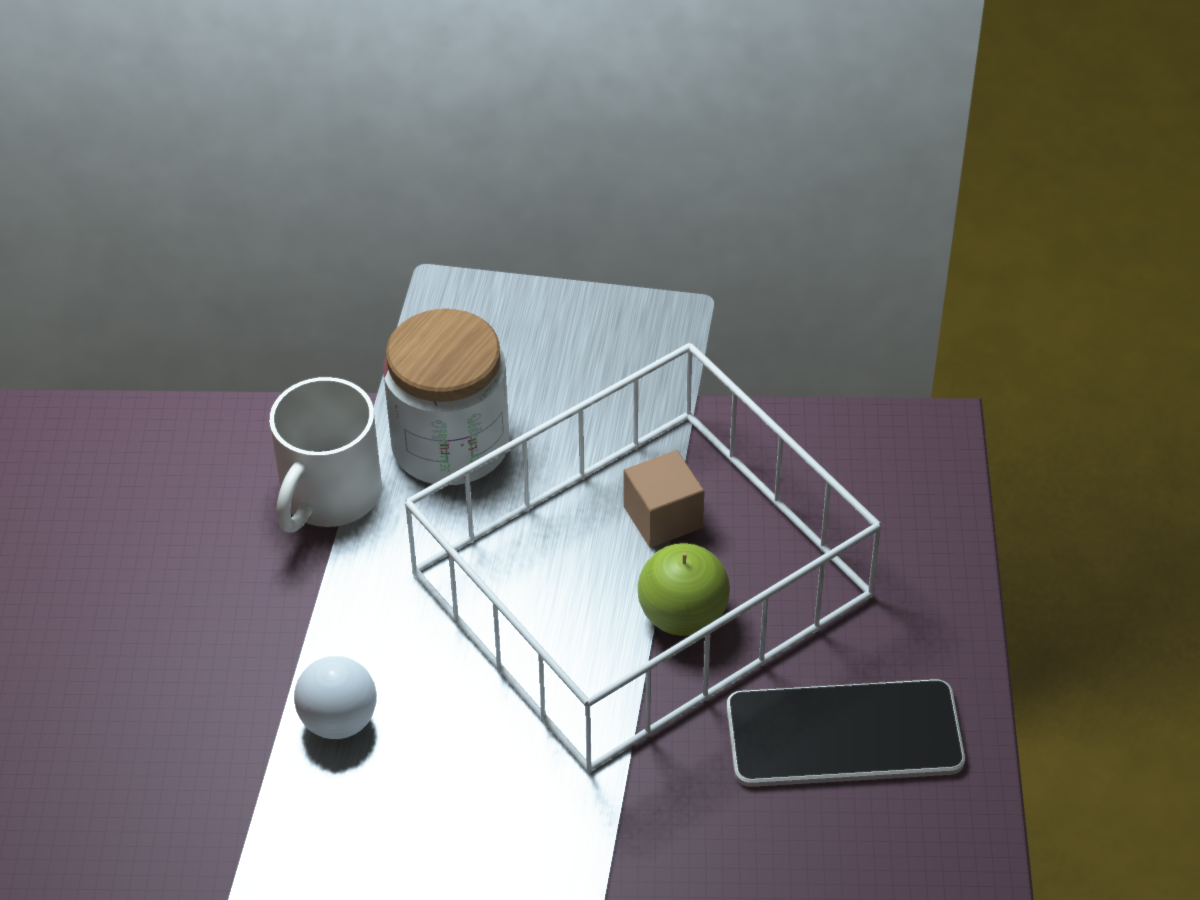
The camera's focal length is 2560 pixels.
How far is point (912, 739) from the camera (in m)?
1.742
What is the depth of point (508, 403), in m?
1.954
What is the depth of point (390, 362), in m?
1.837
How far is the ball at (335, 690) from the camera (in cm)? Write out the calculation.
Physical size ≈ 5.6 cm
Endpoints: (335, 655), (335, 738)
Apparent size = 738 - 655 = 83 px
Distance from the camera = focal length * physical size / apparent size = 2560 * 5.6 / 83 = 172.7 cm
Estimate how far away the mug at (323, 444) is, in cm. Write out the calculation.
Physical size ≈ 10.9 cm
Endpoints: (316, 378), (332, 526)
Apparent size = sqrt((332 - 316)^2 + (526 - 378)^2) = 149 px
Distance from the camera = focal length * physical size / apparent size = 2560 * 10.9 / 149 = 187.3 cm
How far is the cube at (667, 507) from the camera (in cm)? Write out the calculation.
Physical size ≈ 5.9 cm
Endpoints: (649, 460), (678, 536)
Apparent size = sqrt((678 - 649)^2 + (536 - 460)^2) = 81 px
Distance from the camera = focal length * physical size / apparent size = 2560 * 5.9 / 81 = 186.5 cm
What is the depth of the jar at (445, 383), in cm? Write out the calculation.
Physical size ≈ 11.9 cm
Endpoints: (438, 309), (455, 471)
Apparent size = sqrt((455 - 438)^2 + (471 - 309)^2) = 163 px
Distance from the camera = focal length * physical size / apparent size = 2560 * 11.9 / 163 = 186.9 cm
